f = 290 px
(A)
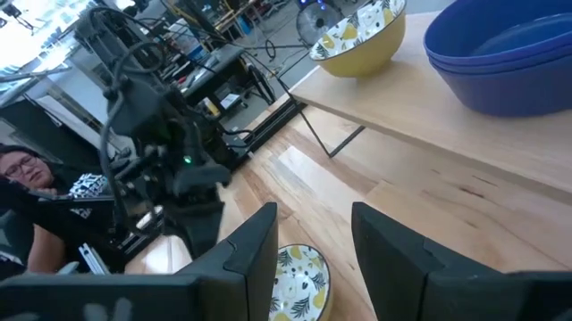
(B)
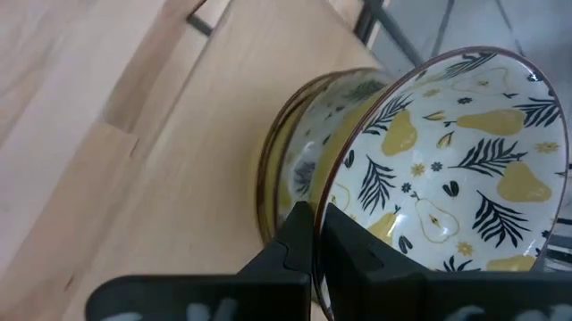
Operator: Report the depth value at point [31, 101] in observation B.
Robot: 22.9 centimeters
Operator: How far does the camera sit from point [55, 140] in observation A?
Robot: 362.5 centimeters
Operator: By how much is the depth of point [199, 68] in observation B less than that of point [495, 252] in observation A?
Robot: 11.2 centimeters
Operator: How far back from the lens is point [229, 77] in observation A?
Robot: 118.7 centimeters
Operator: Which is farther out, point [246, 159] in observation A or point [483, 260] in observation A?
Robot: point [246, 159] in observation A
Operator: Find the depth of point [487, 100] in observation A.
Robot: 18.9 centimeters
